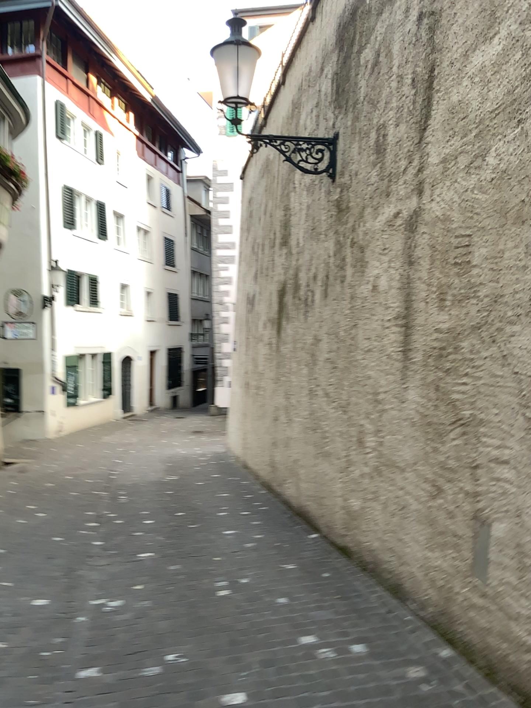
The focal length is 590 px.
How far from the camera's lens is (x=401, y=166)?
3908 mm

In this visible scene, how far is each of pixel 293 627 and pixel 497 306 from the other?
213 cm

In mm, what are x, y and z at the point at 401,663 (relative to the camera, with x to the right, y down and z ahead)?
(673, 1564, 2900)

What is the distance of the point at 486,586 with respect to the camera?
2670 mm

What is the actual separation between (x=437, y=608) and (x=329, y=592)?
97 centimetres

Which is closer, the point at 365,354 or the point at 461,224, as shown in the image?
the point at 461,224

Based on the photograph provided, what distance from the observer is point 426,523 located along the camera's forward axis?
129 inches

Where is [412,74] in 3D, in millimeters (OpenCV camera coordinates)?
(949, -1745, 3785)

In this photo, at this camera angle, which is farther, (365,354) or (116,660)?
(365,354)

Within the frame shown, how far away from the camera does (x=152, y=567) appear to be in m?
4.71

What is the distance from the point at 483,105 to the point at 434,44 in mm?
873

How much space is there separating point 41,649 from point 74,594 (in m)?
0.87

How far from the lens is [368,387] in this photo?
436 cm

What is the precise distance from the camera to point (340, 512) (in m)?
4.92

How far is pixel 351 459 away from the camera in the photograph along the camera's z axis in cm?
469

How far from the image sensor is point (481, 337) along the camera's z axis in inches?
109

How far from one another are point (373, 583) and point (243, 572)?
976 millimetres

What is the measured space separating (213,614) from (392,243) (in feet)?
8.73

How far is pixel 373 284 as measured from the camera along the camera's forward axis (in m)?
4.34

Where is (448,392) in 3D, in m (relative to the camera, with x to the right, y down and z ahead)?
(0.96, 0.24, 3.06)
